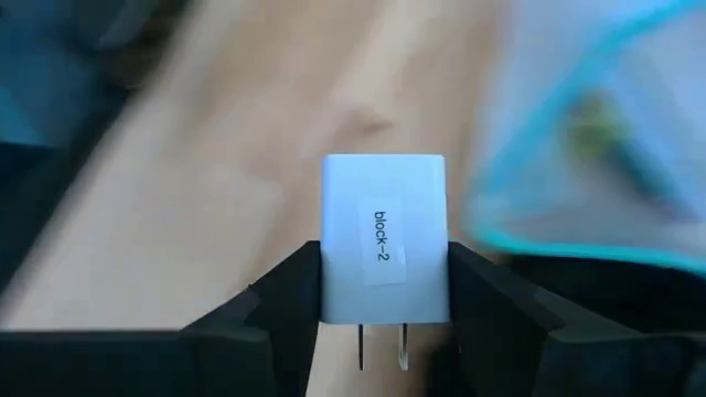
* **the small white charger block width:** 0.035 metres.
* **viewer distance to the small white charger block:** 0.098 metres.
